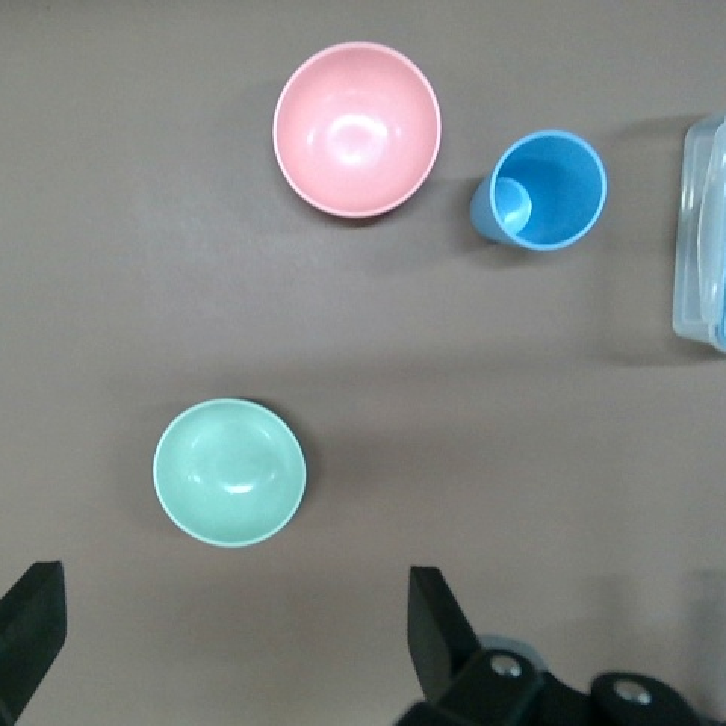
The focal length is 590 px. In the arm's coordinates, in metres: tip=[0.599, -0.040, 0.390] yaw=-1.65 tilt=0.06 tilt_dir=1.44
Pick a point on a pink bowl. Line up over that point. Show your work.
Pink bowl: at (359, 117)
Where the gripper would land: (288, 381)
Gap right in the image: about 0.064 m
Gap up in the image: about 0.234 m
Image right, in the arm's axes = (cos(yaw), sin(yaw)) = (cos(-1.65), sin(-1.65)) = (-0.079, -0.997)
Image up, in the arm's axes = (-sin(yaw), cos(yaw)) = (0.997, -0.079)
Move = gap right * image right + gap up * image up = 0.064 * (-0.079, -0.997) + 0.234 * (0.997, -0.079) = (0.228, -0.082) m
Target = tip + move = (0.599, -0.040) + (0.228, -0.082) = (0.827, -0.122) m
Length of the move = sqrt(0.228^2 + (-0.082)^2) = 0.242 m
Lined up already (within 0.02 m)? 0.242 >= 0.02, so no
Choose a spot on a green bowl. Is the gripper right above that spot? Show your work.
Green bowl: at (227, 462)
Where the gripper would land: (288, 381)
Gap right in the image: about -0.059 m
Gap up in the image: about -0.078 m
Image right, in the arm's axes = (cos(yaw), sin(yaw)) = (cos(-1.65), sin(-1.65)) = (-0.079, -0.997)
Image up, in the arm's axes = (-sin(yaw), cos(yaw)) = (0.997, -0.079)
Move = gap right * image right + gap up * image up = -0.059 * (-0.079, -0.997) + (-0.078) * (0.997, -0.079) = (-0.073, 0.065) m
Target = tip + move = (0.599, -0.040) + (-0.073, 0.065) = (0.526, 0.025) m
Length of the move = sqrt((-0.073)^2 + 0.065^2) = 0.098 m
Lined up (within 0.02 m)? 0.098 >= 0.02, so no
